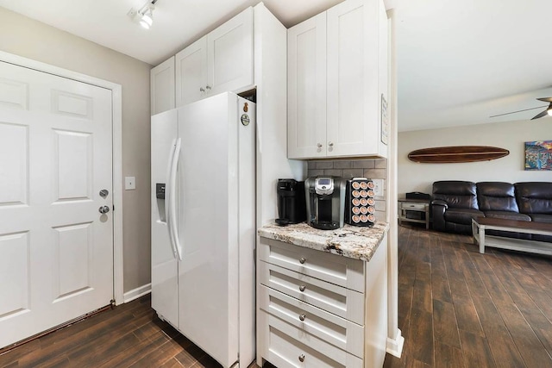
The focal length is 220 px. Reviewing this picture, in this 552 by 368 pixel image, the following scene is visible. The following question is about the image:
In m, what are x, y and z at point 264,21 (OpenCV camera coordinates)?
(-0.07, -1.03, 1.38)

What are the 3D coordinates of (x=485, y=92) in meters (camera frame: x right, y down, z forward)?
(3.04, -1.33, 3.17)

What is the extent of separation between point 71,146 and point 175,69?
1.07 metres

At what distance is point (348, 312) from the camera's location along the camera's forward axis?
3.38 feet

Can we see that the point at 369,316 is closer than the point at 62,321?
Yes

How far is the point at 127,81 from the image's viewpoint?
81.9 inches

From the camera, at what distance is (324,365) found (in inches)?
44.1

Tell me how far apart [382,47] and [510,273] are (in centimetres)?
337

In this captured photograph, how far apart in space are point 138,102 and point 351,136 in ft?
6.77

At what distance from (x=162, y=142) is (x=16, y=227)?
1165 mm

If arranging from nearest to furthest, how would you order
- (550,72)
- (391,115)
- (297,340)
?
(297,340)
(391,115)
(550,72)

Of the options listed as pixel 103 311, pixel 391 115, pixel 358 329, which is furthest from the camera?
pixel 103 311

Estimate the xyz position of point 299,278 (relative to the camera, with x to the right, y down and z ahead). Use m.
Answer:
(0.13, 0.52, 1.19)

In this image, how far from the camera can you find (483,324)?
71.1 inches

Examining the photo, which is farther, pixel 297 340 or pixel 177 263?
pixel 177 263

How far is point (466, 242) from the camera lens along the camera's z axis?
12.9ft

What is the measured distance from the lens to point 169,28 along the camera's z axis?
1.69 meters

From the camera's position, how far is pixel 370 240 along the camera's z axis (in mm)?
1099

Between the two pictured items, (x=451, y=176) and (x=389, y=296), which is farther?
(x=451, y=176)

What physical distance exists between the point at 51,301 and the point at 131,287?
0.56 meters

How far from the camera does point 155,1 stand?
136 cm

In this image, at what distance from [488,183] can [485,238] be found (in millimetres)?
1870

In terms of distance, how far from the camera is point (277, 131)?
1518mm
